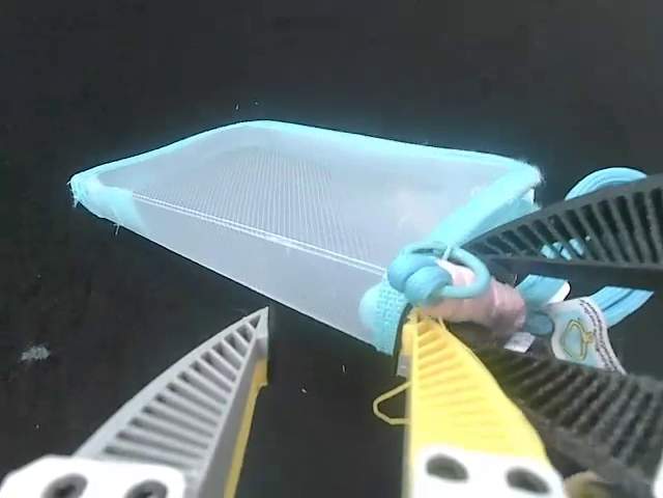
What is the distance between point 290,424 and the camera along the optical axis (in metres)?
0.277

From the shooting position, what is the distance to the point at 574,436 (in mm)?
96

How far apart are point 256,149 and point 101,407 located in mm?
172

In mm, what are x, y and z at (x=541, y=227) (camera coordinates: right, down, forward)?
(58, -4, 124)

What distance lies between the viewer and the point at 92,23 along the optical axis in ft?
1.178

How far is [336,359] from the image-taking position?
0.296 m

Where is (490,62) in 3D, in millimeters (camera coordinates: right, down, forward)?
(151, -158, 416)

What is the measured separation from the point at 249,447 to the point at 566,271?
21.3 cm

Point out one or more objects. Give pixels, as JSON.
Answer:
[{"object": "white tag", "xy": [585, 337]}]

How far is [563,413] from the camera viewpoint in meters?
0.101

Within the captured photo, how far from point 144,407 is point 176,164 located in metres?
0.202

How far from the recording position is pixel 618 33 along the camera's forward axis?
46.2cm

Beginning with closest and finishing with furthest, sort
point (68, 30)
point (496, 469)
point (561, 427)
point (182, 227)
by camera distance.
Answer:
point (496, 469) < point (561, 427) < point (182, 227) < point (68, 30)

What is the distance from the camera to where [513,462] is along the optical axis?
68mm

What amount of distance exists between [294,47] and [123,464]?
367 mm

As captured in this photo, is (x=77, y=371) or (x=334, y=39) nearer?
(x=77, y=371)

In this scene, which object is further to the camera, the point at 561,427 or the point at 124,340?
the point at 124,340

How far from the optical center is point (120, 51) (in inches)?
13.93
